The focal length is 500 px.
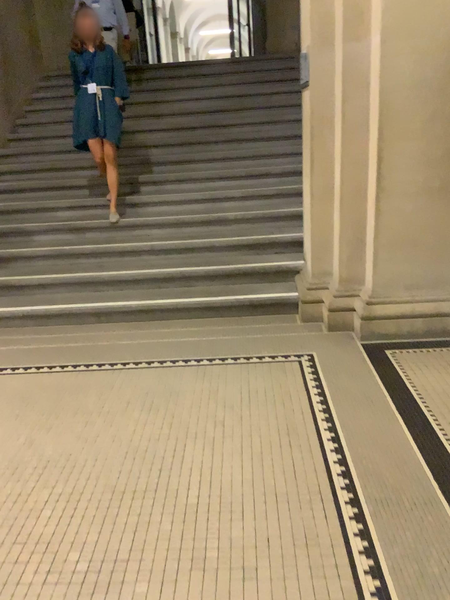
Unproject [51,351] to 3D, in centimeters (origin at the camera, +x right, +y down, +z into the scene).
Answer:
(-118, 40, 343)

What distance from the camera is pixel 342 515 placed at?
186cm

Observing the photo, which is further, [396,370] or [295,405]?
[396,370]

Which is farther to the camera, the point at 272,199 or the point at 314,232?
the point at 272,199

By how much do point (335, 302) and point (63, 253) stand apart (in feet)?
7.77

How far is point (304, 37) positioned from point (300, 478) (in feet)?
8.70

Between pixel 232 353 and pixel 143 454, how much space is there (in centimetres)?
108

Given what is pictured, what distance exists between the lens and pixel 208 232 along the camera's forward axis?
4520mm

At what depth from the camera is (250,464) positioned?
2.18 metres

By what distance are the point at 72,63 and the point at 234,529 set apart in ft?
12.9

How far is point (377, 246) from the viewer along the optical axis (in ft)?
10.4

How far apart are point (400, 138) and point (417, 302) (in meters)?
1.02

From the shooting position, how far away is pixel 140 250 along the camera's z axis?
14.2 ft

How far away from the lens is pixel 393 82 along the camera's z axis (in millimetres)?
2854

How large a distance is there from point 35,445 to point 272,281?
2.17 m

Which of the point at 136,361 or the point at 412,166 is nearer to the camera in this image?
the point at 412,166

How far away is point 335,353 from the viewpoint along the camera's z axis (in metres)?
3.11

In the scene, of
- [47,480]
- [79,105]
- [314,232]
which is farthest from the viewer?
[79,105]

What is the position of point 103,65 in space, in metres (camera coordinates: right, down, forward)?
(-1.02, -1.92, 4.24)

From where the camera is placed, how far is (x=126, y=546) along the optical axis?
1.79 meters

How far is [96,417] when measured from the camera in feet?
8.58

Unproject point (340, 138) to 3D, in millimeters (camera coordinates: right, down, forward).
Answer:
(727, -974, 3154)

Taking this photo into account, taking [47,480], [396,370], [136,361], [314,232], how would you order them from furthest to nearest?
[314,232] > [136,361] > [396,370] > [47,480]
